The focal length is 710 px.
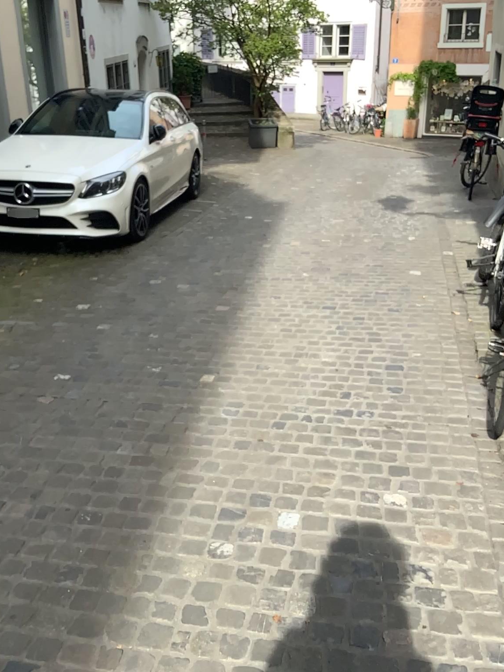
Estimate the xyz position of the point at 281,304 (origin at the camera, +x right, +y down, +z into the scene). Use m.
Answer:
(0.20, -0.21, 4.85)

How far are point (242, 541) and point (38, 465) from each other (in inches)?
39.1

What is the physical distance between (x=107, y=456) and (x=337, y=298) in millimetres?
2383

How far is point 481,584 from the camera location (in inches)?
90.1

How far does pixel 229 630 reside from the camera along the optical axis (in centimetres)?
210

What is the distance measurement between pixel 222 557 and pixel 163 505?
385 mm

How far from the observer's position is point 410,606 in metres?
2.19

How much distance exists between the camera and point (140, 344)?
14.0 ft

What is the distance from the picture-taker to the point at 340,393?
3603mm

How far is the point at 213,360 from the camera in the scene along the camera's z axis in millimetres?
4025

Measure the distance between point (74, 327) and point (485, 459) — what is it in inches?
106

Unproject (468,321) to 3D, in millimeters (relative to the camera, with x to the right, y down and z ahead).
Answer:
(1380, -94, 4525)

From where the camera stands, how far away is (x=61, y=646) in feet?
6.68

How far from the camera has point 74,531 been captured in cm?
253

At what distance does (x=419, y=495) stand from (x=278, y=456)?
2.00 ft

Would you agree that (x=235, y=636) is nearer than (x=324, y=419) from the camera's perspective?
Yes

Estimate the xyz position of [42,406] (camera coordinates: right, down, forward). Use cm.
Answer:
(-104, 35, 349)

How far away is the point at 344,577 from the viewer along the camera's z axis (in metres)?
2.31

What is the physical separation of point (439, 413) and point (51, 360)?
2.16 meters
